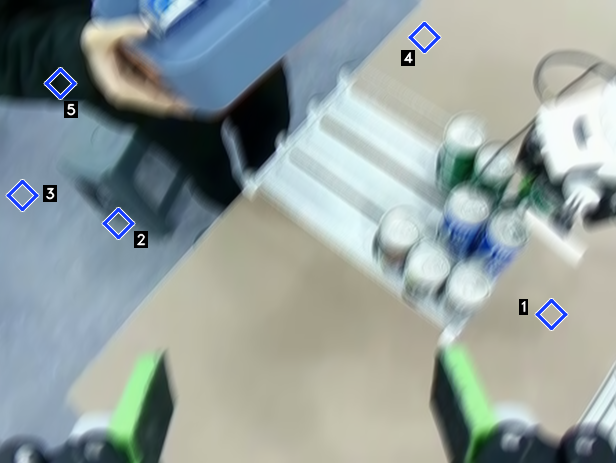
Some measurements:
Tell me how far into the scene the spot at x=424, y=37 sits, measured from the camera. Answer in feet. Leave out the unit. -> 2.6
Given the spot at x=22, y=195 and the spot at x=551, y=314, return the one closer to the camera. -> spot at x=551, y=314
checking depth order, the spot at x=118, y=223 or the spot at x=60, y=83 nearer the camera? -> spot at x=60, y=83
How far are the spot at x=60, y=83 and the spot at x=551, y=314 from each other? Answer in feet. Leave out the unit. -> 2.3
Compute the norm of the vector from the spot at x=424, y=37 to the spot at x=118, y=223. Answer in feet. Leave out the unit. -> 4.5
